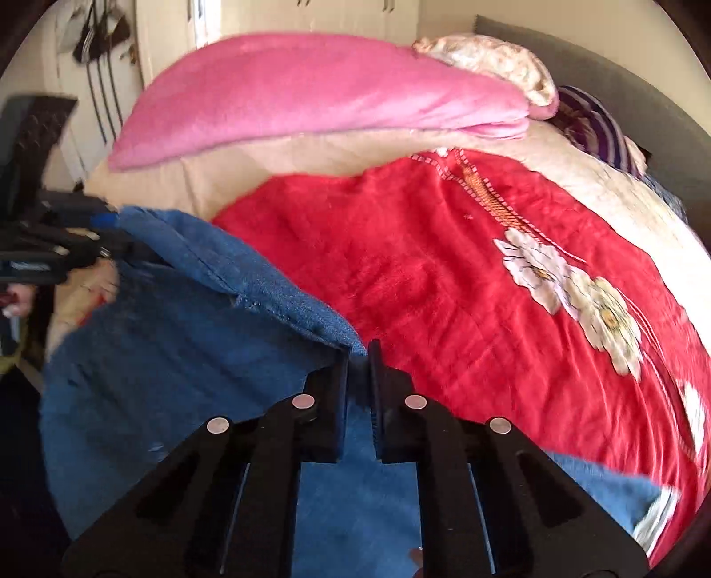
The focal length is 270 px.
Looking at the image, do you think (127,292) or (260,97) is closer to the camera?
(127,292)

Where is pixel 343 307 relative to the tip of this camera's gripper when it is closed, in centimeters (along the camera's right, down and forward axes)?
(-0.9, -2.1, 4.9)

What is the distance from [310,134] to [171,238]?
399mm

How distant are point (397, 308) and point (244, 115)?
17.09 inches

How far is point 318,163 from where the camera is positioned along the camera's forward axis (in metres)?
0.366

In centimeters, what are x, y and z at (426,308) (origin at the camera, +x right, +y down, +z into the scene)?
(4.6, 1.6, 17.2)

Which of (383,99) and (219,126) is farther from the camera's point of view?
(383,99)

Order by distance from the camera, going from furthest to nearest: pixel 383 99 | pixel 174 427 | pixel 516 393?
1. pixel 383 99
2. pixel 516 393
3. pixel 174 427

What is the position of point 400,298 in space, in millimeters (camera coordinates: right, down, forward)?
(30, 10, 178)

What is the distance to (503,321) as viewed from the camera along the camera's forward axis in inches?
6.62

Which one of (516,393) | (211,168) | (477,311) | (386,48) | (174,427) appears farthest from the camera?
(386,48)

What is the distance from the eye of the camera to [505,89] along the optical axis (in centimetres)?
49.4

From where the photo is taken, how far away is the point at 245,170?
33.5 centimetres

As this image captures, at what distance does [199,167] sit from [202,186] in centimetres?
7.6

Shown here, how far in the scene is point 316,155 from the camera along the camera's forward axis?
0.384 m

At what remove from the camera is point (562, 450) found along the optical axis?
11.2cm

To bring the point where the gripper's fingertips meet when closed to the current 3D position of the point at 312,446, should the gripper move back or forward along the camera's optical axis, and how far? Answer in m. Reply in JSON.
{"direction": "back", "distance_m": 0.065}

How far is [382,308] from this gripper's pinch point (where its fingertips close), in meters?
0.052

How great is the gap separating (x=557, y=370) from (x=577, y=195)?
17.96 inches

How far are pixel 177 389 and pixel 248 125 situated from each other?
443 mm

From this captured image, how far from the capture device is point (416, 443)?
0.204 ft

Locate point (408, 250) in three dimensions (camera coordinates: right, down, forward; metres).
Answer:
(0.040, -0.024, 0.204)

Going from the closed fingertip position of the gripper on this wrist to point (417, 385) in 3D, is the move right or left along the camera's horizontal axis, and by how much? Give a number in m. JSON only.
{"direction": "right", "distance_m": 0.034}

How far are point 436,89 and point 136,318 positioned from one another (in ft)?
1.956

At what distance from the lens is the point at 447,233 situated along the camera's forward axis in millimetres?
224

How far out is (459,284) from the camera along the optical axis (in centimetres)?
18.5
